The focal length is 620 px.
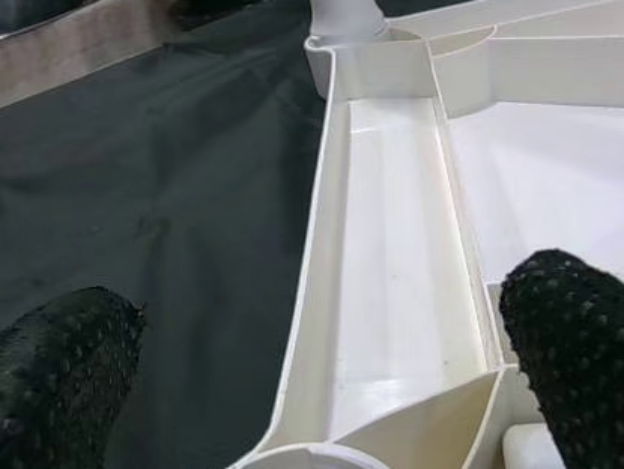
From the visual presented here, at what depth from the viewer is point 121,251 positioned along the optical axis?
0.892 ft

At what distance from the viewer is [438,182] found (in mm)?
264

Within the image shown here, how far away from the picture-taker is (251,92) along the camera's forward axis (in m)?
0.404

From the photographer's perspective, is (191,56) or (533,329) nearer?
(533,329)

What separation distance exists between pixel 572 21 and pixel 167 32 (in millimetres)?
719

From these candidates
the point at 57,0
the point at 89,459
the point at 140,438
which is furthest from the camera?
the point at 57,0

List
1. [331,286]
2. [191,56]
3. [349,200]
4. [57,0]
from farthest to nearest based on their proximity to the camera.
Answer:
[57,0], [191,56], [349,200], [331,286]

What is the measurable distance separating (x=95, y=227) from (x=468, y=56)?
20.6 cm

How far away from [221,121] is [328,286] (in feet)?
0.630

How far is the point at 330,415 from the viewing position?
6.89 inches

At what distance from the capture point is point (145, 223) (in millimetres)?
290

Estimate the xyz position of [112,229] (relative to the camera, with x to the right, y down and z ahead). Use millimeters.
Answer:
(-97, -2, 292)

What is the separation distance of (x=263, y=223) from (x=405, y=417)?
0.453 ft

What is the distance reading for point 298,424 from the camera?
15.3 cm

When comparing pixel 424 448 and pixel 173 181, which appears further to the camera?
pixel 173 181

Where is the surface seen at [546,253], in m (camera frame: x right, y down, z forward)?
(0.037, 0.003, 0.099)

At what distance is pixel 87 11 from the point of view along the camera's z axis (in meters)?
1.003

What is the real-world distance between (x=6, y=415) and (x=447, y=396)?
0.340 ft

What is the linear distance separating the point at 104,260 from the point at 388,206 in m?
0.126

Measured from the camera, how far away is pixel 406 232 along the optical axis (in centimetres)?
24.1

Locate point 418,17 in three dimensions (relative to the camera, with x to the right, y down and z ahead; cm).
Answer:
(6.3, -13.0, 37.3)

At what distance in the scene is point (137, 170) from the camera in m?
0.343

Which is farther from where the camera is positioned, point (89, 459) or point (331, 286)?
point (331, 286)
